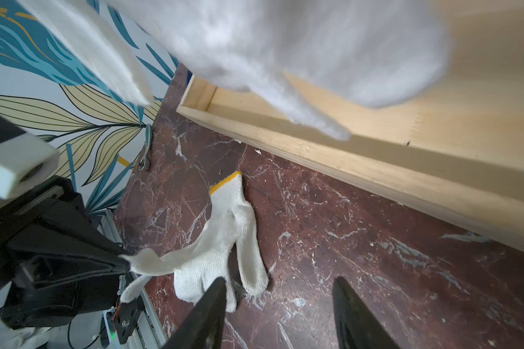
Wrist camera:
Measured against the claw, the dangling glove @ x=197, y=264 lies left.
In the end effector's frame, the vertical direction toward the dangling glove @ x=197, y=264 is down.
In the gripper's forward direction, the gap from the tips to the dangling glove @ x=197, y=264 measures 3.8in.
